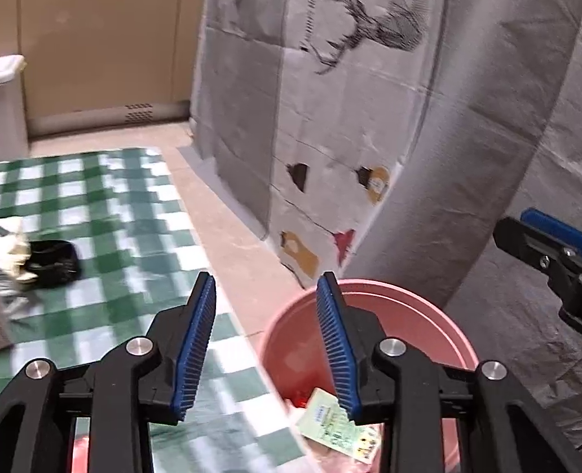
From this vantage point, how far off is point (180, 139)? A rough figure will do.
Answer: Roughly 114 cm.
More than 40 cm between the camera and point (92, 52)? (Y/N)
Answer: Y.
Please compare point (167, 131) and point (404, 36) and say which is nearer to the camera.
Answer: Point (404, 36).
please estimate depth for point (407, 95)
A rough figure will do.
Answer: Roughly 42 cm.
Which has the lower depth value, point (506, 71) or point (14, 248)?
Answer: Point (14, 248).
